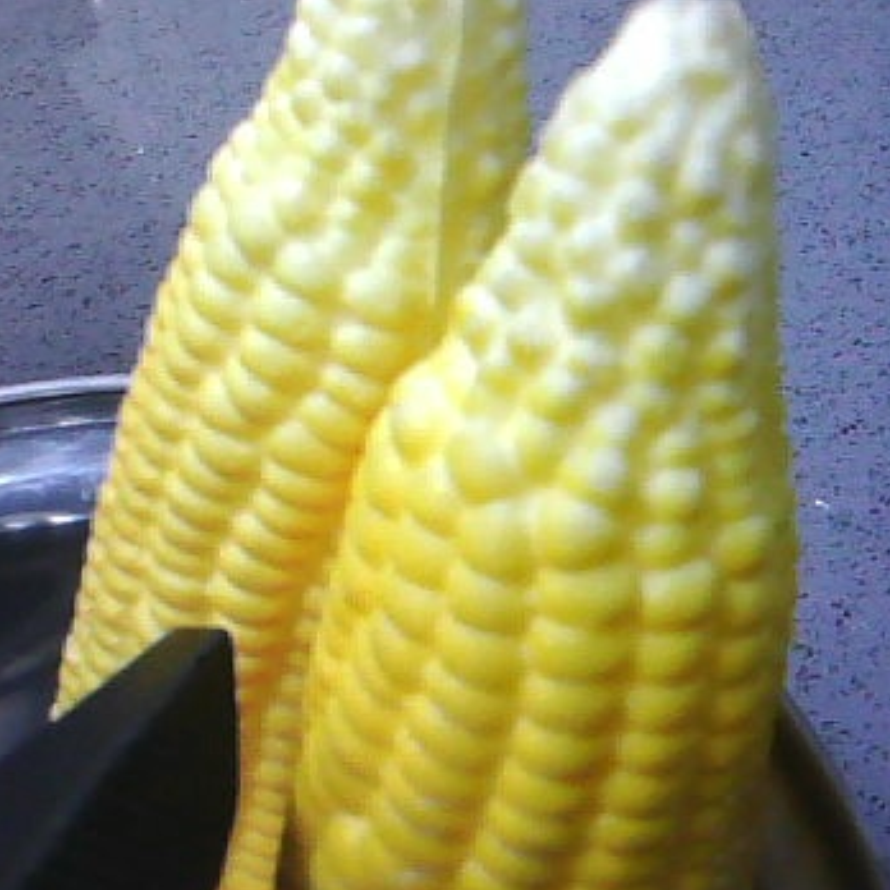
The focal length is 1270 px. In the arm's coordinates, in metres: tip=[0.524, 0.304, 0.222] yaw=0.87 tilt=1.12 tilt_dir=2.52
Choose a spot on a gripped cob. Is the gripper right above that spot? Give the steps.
Gripped cob: pixel (346, 210)
Spot straight below the gripper: (586, 723)
Offset right in the image ≈ -0.015 m
Offset up in the image ≈ 0.025 m
Image right, in the arm's axes = (cos(yaw), sin(yaw)) = (cos(0.87), sin(0.87)) = (0.645, 0.764)
Image up, in the arm's axes = (-sin(yaw), cos(yaw)) = (-0.764, 0.645)
Move = offset right · image right + offset up · image up = -0.015 · (0.645, 0.764) + 0.025 · (-0.764, 0.645) = (-0.029, 0.005) m
Goal = tip + move = (0.524, 0.304) + (-0.029, 0.005) = (0.495, 0.309) m
Distance to move = √((-0.029)² + 0.005²) = 0.029 m
Lined up (within 0.02 m)? 0.029 ≥ 0.02, so no
